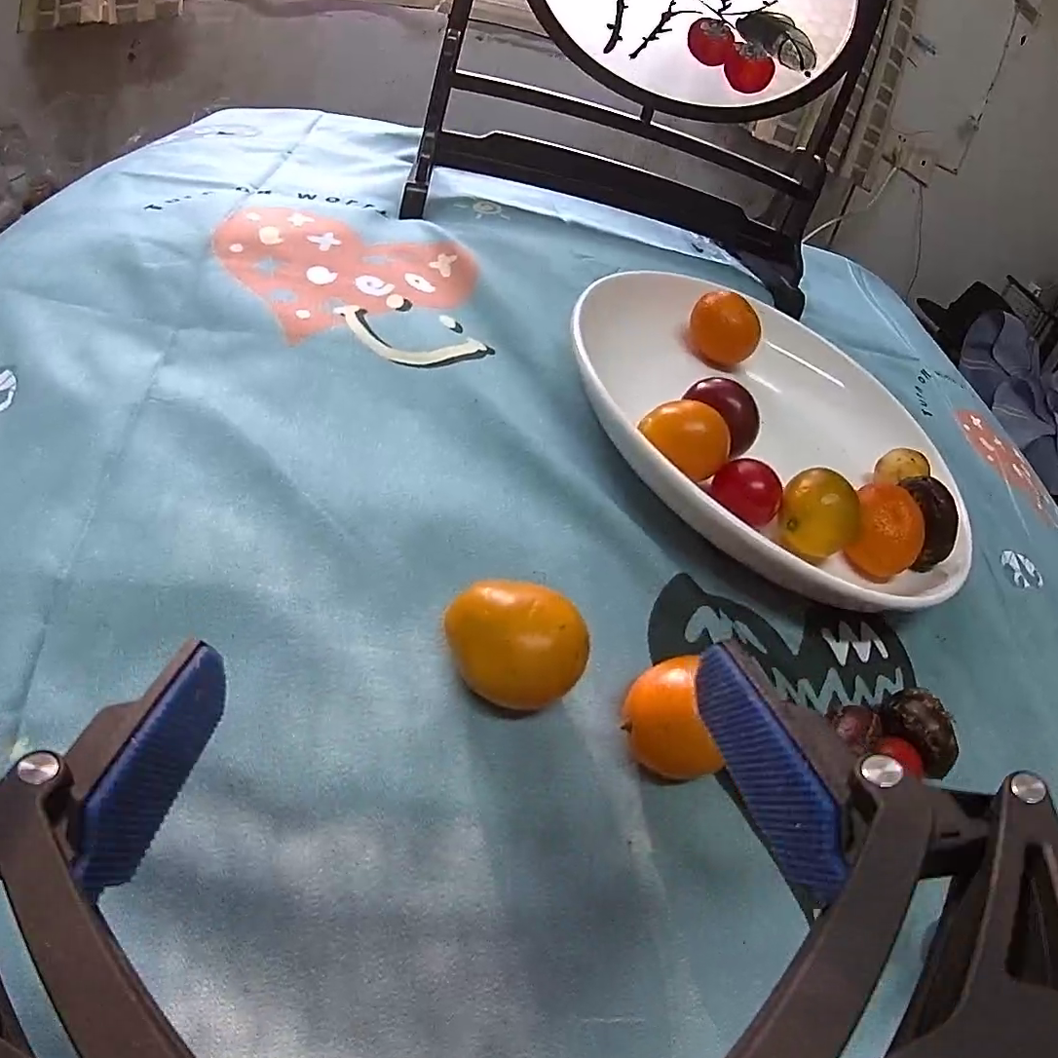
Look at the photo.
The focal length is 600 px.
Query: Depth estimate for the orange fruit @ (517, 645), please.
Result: I'd estimate 0.154 m.
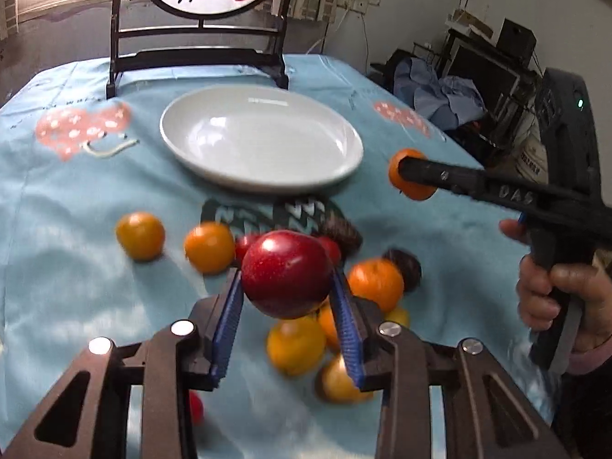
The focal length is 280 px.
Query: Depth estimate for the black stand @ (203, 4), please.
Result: I'd estimate 0.425 m.
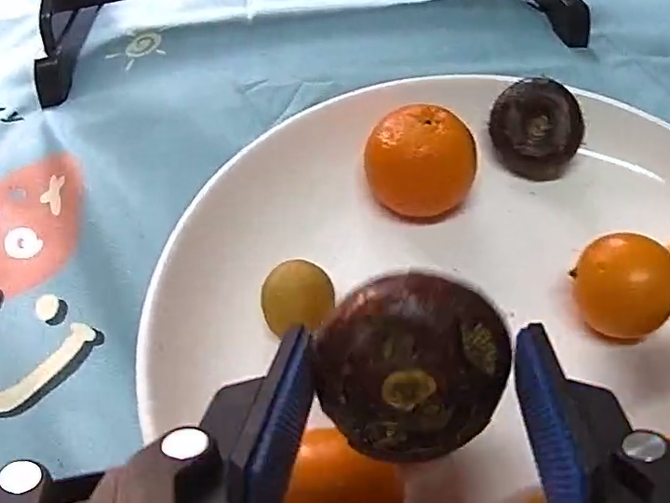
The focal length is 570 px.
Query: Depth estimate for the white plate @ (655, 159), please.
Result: I'd estimate 0.251 m.
